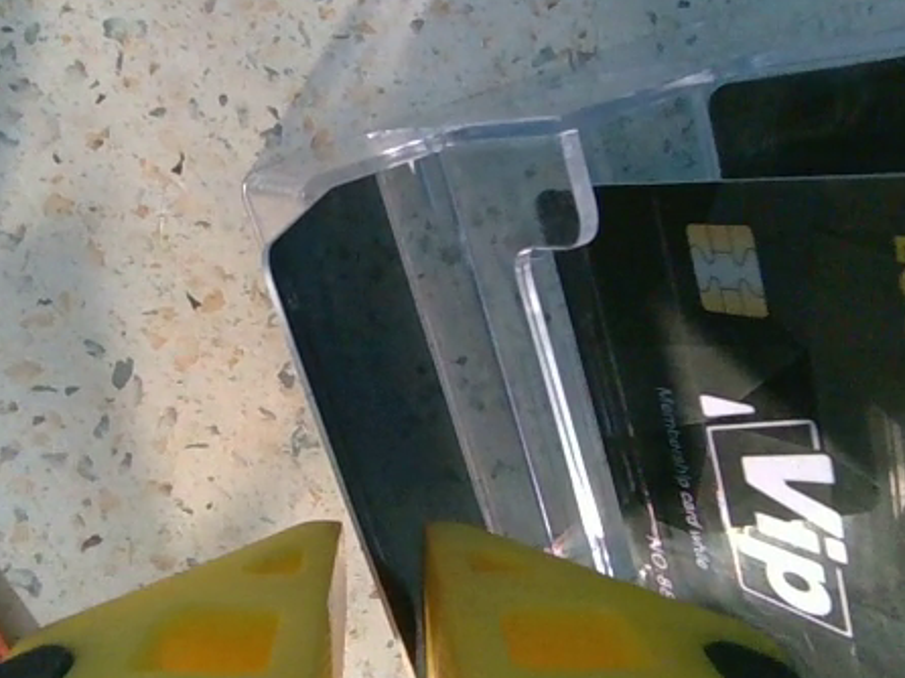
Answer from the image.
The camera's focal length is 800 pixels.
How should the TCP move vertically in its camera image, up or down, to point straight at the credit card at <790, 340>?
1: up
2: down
1
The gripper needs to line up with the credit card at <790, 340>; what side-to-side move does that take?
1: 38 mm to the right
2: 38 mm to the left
1
